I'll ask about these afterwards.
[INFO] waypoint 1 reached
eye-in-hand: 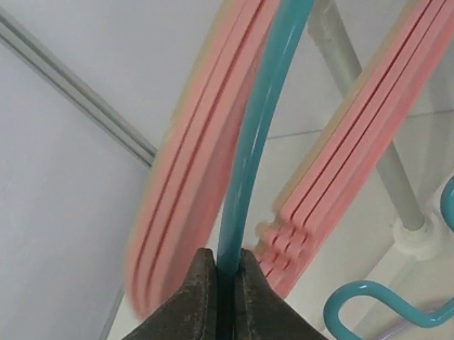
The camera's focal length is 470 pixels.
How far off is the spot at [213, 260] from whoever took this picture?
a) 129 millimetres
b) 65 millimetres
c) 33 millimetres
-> a)
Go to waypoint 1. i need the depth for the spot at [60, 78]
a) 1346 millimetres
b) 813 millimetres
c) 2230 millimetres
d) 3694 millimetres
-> b)
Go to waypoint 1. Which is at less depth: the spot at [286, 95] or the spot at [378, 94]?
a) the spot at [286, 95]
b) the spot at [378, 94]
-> b)
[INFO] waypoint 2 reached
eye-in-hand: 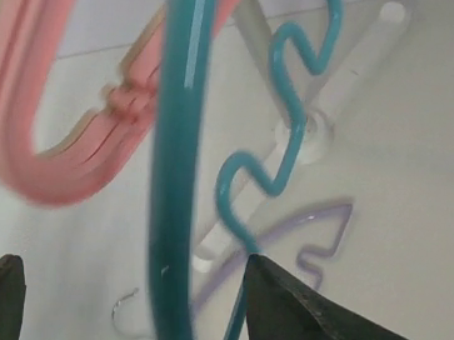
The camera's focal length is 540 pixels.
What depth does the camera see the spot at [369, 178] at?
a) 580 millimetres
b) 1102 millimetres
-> a)
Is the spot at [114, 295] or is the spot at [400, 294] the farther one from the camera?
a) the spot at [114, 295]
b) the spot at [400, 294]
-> a)
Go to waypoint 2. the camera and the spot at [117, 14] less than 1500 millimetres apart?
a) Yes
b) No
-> a)
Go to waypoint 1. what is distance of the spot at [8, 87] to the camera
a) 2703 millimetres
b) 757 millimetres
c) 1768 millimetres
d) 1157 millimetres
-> b)
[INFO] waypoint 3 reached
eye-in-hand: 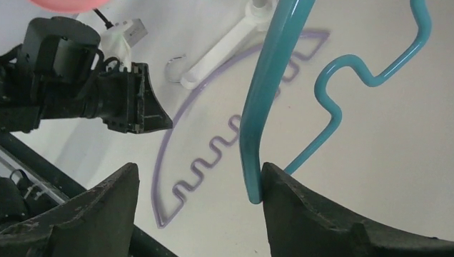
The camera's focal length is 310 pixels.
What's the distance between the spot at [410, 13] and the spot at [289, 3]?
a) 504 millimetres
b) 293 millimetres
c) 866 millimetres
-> a)
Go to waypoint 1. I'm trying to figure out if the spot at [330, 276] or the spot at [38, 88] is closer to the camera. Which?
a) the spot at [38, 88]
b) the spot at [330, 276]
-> b)
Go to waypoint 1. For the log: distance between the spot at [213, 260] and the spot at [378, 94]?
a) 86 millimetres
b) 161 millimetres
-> b)
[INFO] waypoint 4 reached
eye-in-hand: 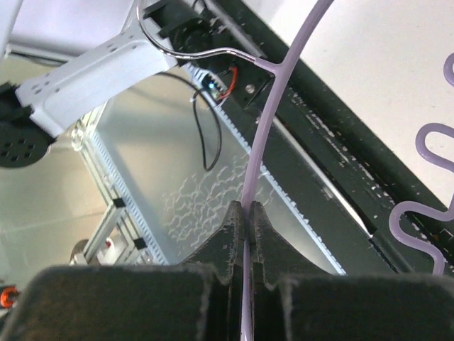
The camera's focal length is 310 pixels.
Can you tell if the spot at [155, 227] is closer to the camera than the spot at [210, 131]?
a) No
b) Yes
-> a)
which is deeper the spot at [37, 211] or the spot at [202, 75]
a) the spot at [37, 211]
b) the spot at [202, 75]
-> a)
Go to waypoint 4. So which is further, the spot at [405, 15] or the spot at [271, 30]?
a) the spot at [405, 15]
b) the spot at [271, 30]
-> b)
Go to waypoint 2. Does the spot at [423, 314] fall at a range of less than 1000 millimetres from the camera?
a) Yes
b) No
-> a)
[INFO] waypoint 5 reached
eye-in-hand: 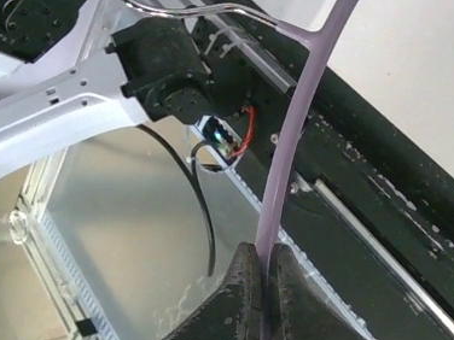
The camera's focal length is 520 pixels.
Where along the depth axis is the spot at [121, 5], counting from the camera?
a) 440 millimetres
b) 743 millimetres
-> b)
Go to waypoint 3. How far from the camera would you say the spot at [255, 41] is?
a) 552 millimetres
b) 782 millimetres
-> a)
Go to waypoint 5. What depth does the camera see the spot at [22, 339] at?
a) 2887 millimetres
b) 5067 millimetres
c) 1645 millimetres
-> c)
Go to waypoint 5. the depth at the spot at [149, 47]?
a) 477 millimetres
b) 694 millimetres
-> a)
